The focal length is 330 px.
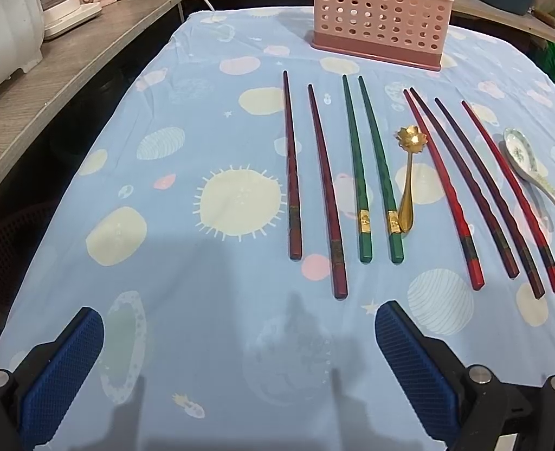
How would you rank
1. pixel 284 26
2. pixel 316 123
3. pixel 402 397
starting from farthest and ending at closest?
pixel 284 26
pixel 316 123
pixel 402 397

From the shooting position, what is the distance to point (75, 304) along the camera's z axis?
0.190 meters

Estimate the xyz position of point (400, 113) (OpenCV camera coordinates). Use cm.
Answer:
(12.9, -11.3, 31.3)

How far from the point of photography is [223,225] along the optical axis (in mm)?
231

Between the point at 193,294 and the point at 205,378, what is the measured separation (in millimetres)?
54

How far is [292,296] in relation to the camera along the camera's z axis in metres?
0.199

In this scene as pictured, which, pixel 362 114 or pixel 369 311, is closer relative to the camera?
pixel 369 311

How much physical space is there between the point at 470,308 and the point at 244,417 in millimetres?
154

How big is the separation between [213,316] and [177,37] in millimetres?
457

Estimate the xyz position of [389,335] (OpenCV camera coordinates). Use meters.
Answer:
(0.040, 0.038, 0.108)

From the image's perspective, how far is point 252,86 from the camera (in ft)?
1.121

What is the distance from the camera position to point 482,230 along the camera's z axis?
0.740 ft

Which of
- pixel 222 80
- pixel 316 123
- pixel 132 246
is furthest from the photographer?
pixel 222 80

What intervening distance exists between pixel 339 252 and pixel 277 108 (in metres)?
0.171

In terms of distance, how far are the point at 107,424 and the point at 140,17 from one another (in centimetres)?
55.3

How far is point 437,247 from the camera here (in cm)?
21.8

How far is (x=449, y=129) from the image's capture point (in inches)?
11.75

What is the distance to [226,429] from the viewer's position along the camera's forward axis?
0.489 feet

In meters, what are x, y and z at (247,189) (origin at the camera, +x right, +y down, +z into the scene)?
(-0.023, -0.027, 0.250)

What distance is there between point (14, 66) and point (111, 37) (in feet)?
0.501

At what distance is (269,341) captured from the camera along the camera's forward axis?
0.596ft

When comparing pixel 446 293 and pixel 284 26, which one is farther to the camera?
pixel 284 26

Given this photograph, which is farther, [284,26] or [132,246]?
[284,26]
